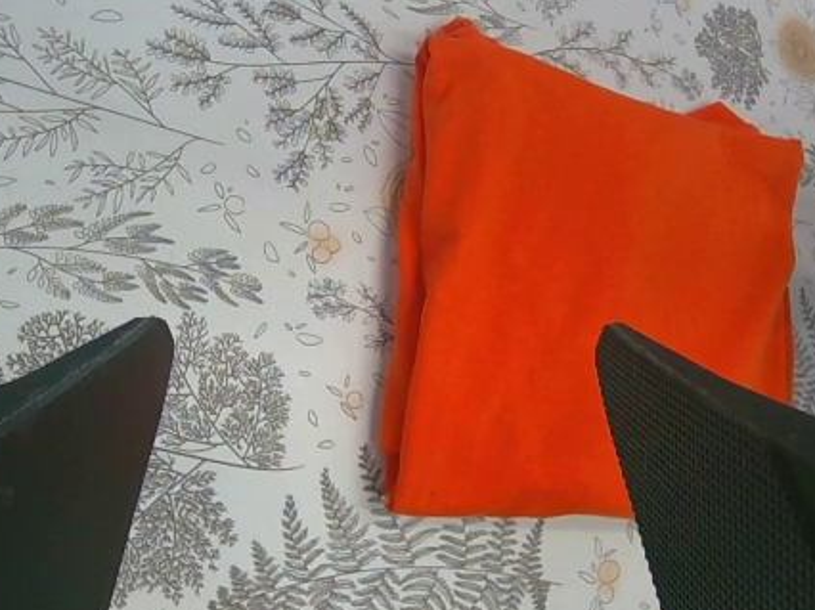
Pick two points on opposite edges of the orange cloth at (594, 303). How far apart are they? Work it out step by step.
Actual size ≈ 19.2 cm
Opposite edges: (579, 511), (611, 92)
Size in pixels = √((611 - 579)² + (511 - 92)²) = 420 px
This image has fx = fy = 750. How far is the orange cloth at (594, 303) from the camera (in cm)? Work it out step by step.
Depth = focal length · actual size / size in pixels = 750 · 19.2 / 420 = 34.3 cm
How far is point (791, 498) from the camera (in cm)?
7.7
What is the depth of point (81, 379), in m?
0.11
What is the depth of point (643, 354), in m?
0.12
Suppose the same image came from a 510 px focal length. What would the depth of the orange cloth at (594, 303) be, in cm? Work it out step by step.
Depth = focal length · actual size / size in pixels = 510 · 19.2 / 420 = 23.3 cm
